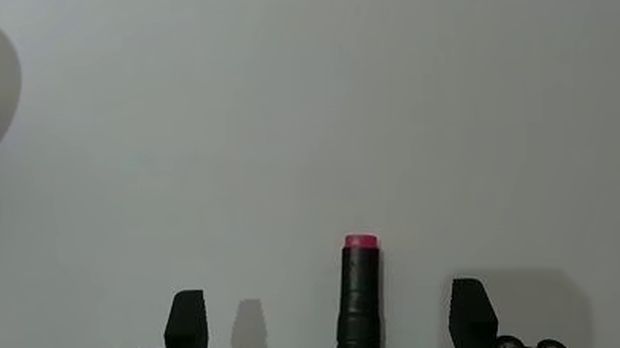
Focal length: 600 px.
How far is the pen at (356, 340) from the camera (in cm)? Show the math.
True size ≈ 1.6 cm
Endpoints: (336, 340), (382, 340)
Size in pixels = 382 − 336 = 46 px
Distance from the camera = focal length × true size ÷ size in pixels = 600 × 1.6 ÷ 46 = 20.9 cm
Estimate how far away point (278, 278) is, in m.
0.230
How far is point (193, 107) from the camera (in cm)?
26.0
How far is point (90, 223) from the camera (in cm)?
24.2
